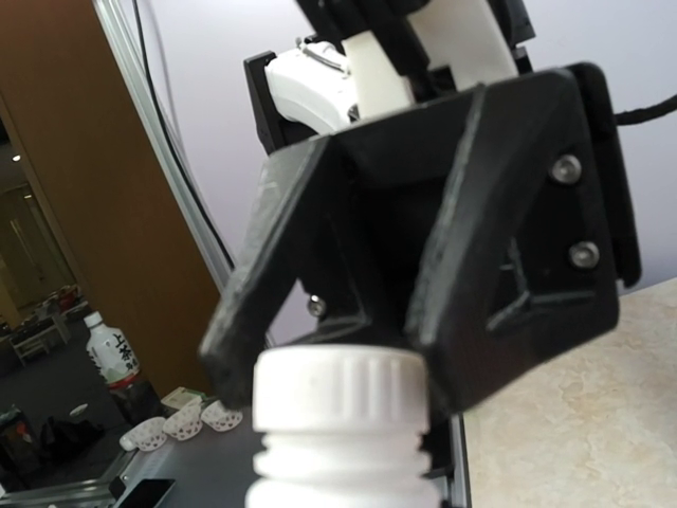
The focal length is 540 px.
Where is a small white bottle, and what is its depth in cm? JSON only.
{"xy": [342, 410], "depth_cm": 7.6}
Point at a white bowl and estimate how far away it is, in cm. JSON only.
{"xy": [217, 417], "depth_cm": 81.6}
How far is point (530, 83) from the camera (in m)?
0.113
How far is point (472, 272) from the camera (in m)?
0.083
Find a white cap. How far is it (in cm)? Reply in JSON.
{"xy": [311, 388], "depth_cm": 7.8}
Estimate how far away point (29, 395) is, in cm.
380.6
